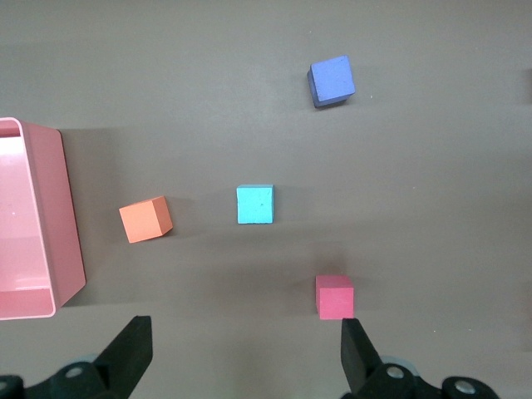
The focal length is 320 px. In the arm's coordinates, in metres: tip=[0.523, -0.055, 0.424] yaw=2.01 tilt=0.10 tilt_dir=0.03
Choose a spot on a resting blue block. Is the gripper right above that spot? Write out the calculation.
Resting blue block: at (253, 197)
Spot straight below the gripper: (271, 201)
Gap right in the picture: about -0.027 m
Gap up in the picture: about 0.007 m
Picture right, in the arm's axes = (cos(yaw), sin(yaw)) = (cos(2.01), sin(2.01)) = (-0.425, 0.905)
Picture up, in the arm's axes = (-sin(yaw), cos(yaw)) = (-0.905, -0.425)
Move = gap right * picture right + gap up * picture up = -0.027 * (-0.425, 0.905) + 0.007 * (-0.905, -0.425) = (0.005, -0.027) m
New position = tip + move = (0.523, -0.055) + (0.005, -0.027) = (0.528, -0.082) m
Length of the move = sqrt(0.005^2 + (-0.027)^2) = 0.027 m
Lined up (within 0.02 m)? 0.027 >= 0.02, so no
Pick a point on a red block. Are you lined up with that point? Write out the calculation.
Red block: at (335, 290)
Spot straight below the gripper: (271, 201)
Gap right in the picture: about 0.108 m
Gap up in the picture: about -0.157 m
Picture right, in the arm's axes = (cos(yaw), sin(yaw)) = (cos(2.01), sin(2.01)) = (-0.425, 0.905)
Picture up, in the arm's axes = (-sin(yaw), cos(yaw)) = (-0.905, -0.425)
Move = gap right * picture right + gap up * picture up = 0.108 * (-0.425, 0.905) + (-0.157) * (-0.905, -0.425) = (0.096, 0.164) m
New position = tip + move = (0.523, -0.055) + (0.096, 0.164) = (0.619, 0.109) m
Length of the move = sqrt(0.096^2 + 0.164^2) = 0.190 m
Lined up (within 0.02 m)? 0.190 >= 0.02, so no
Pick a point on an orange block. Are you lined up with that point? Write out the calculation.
Orange block: at (146, 220)
Spot straight below the gripper: (271, 201)
Gap right in the picture: about -0.208 m
Gap up in the picture: about -0.029 m
Picture right, in the arm's axes = (cos(yaw), sin(yaw)) = (cos(2.01), sin(2.01)) = (-0.425, 0.905)
Picture up, in the arm's axes = (-sin(yaw), cos(yaw)) = (-0.905, -0.425)
Move = gap right * picture right + gap up * picture up = -0.208 * (-0.425, 0.905) + (-0.029) * (-0.905, -0.425) = (0.115, -0.176) m
New position = tip + move = (0.523, -0.055) + (0.115, -0.176) = (0.638, -0.231) m
Length of the move = sqrt(0.115^2 + (-0.176)^2) = 0.210 m
Lined up (within 0.02 m)? 0.210 >= 0.02, so no
